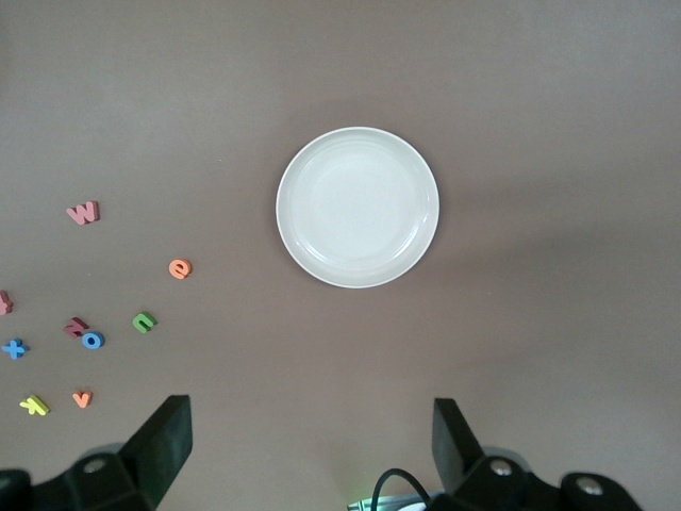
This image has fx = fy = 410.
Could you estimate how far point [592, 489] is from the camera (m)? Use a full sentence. Looking through the camera, point [592, 489] is about 0.093 meters away.
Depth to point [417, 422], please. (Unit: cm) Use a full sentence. The range from the camera to point [417, 422] is 61.9 centimeters.
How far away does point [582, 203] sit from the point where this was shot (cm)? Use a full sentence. The z-distance from the camera to point [582, 203] is 52.0 centimeters.
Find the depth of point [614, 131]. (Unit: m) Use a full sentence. From where the picture was taken, point [614, 131] is about 0.495 meters away.
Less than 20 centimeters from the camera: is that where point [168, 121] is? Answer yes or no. No
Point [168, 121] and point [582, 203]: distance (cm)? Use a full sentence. The estimated distance from point [582, 203] to point [168, 121] is 52.4 centimeters.
